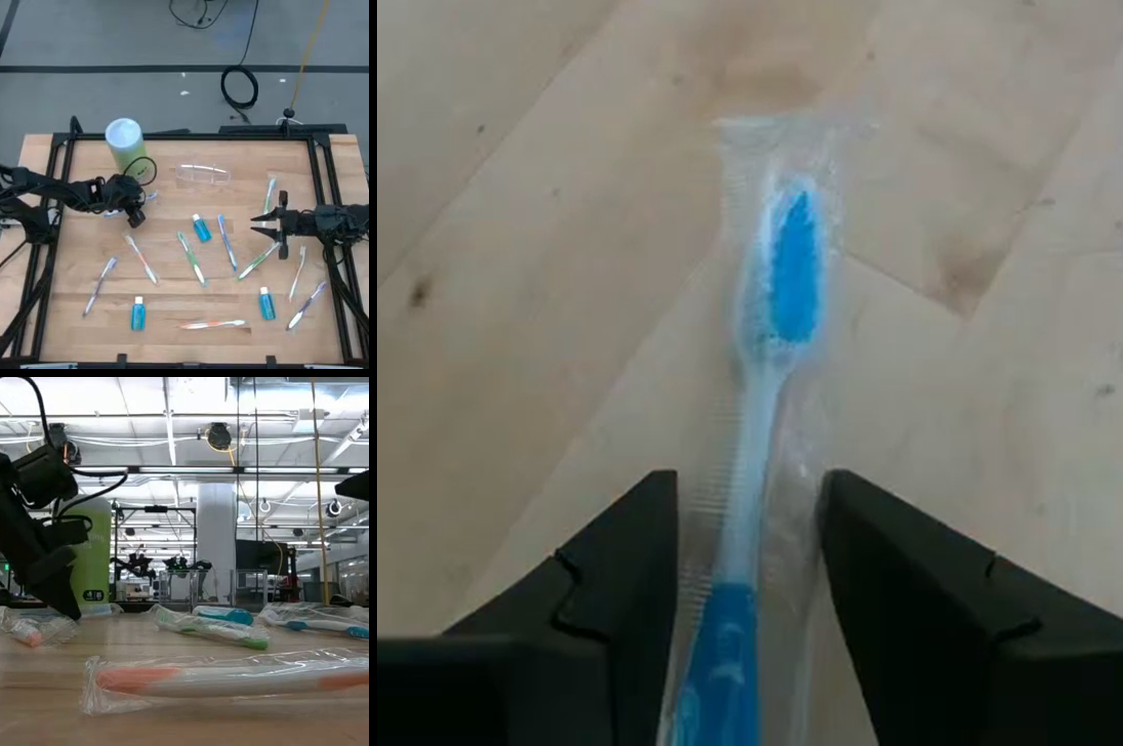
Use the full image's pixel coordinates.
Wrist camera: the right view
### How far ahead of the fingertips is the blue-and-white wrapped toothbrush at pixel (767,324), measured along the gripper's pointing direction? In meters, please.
0.017

